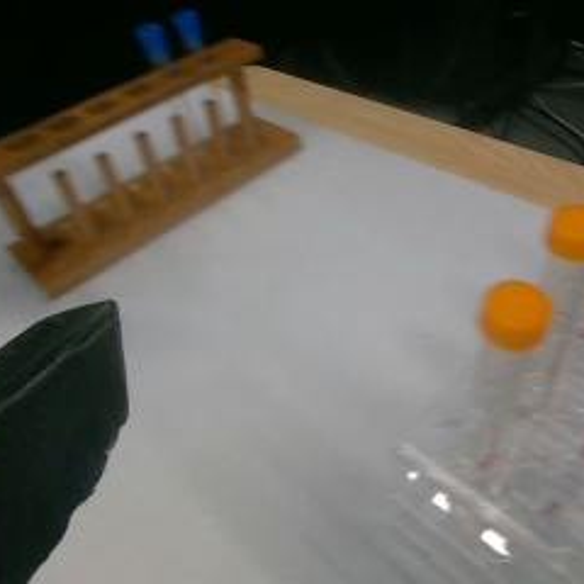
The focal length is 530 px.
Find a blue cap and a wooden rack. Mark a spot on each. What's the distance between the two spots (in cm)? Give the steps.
Blue cap: at (152, 35), depth ≈ 37.1 cm
Wooden rack: at (69, 249), depth ≈ 37.3 cm
Offset in the image plane ≈ 16.2 cm
Depth offset = 37.3 − 37.1 = 0.2 cm
Distance = √(offset in the image plane² + depth offset²) = √(16.2² + 0.2²) = 16.2 cm
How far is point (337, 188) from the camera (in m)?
0.422
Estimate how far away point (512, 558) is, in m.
0.188
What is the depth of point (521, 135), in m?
1.579
